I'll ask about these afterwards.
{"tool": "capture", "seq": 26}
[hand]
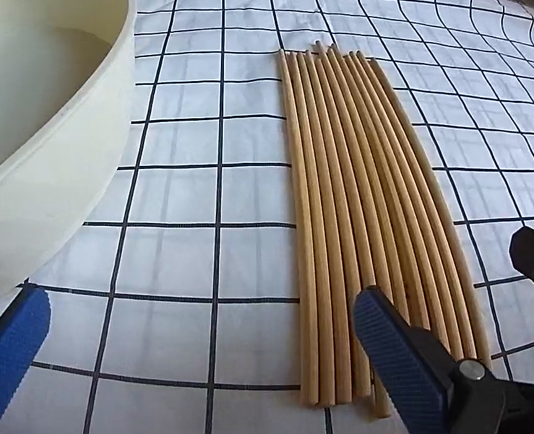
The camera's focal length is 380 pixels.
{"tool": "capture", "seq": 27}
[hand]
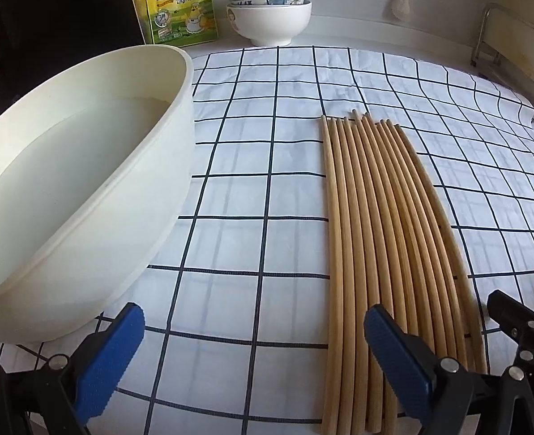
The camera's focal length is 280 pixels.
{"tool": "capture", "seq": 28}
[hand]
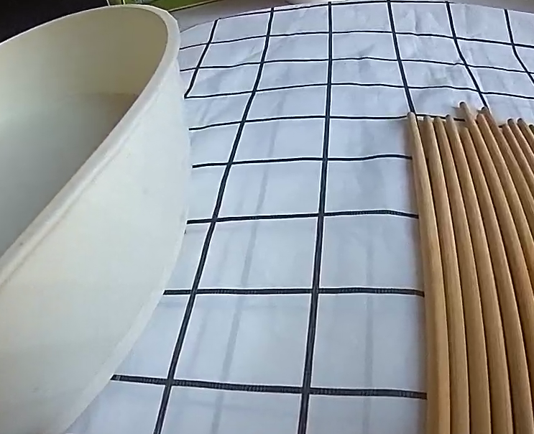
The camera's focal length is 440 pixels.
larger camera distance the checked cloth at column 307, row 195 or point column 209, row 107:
point column 209, row 107
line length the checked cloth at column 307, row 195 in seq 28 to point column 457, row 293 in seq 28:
8 centimetres
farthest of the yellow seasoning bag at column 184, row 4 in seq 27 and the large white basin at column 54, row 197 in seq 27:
the yellow seasoning bag
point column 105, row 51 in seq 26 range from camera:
23 centimetres
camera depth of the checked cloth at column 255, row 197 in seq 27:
18 centimetres
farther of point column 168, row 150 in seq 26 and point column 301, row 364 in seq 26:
point column 168, row 150 in seq 26
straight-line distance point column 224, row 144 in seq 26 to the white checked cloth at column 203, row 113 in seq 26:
3 centimetres
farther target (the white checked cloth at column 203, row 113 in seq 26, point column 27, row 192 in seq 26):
the white checked cloth at column 203, row 113 in seq 26
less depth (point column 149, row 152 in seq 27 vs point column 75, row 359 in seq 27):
point column 75, row 359 in seq 27
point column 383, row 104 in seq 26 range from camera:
24 centimetres
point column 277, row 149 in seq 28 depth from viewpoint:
22 centimetres
